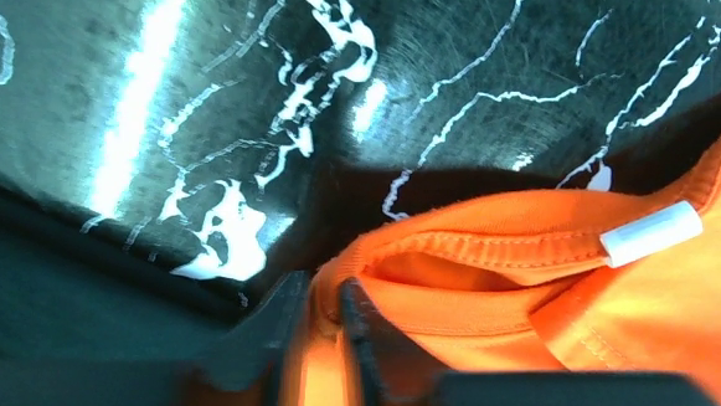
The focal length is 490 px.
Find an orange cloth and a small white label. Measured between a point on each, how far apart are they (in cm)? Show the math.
Orange cloth: pixel (499, 282), depth ≈ 18.4 cm
Small white label: pixel (663, 230), depth ≈ 15.7 cm
Gap across the image ≈ 4.9 cm
Depth gap = 18.4 − 15.7 = 2.7 cm
Straight-line distance = √(gap across the image² + depth gap²) = √(4.9² + 2.7²) = 5.6 cm
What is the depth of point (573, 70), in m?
0.152
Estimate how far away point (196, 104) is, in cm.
14.8
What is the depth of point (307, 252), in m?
0.176
